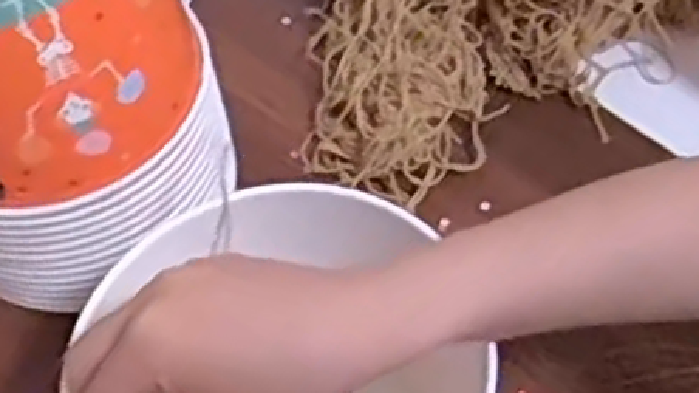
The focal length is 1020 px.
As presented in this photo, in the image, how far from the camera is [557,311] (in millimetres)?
383

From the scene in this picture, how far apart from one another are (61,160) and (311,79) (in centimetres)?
21.5

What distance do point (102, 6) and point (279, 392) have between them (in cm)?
19.3

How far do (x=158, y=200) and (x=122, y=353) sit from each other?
0.206 m

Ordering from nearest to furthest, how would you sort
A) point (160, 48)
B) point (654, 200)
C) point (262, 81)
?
point (654, 200), point (160, 48), point (262, 81)

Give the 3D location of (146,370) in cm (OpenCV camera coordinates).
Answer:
(-6.4, 5.5, 33.4)

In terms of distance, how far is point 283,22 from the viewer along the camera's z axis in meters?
0.690

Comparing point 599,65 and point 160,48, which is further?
point 599,65

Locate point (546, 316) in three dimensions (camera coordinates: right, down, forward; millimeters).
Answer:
(76, 46, 384)

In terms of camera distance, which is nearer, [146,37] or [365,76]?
[146,37]

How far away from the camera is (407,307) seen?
0.361 metres

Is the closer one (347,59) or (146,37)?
(146,37)

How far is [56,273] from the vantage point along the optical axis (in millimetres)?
550

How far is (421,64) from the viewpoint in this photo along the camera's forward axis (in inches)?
24.43

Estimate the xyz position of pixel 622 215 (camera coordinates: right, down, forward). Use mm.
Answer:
(105, 8, 383)

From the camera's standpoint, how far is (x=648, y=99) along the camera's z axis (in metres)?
0.645

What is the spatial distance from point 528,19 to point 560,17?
21 millimetres

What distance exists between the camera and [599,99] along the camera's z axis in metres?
0.643

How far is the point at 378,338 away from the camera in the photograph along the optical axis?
1.164ft

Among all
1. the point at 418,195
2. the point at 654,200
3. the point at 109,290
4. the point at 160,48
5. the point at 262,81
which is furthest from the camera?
the point at 262,81

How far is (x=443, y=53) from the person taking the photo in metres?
0.629

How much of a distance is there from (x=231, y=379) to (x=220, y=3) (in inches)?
16.72

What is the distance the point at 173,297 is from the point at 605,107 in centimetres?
38.2
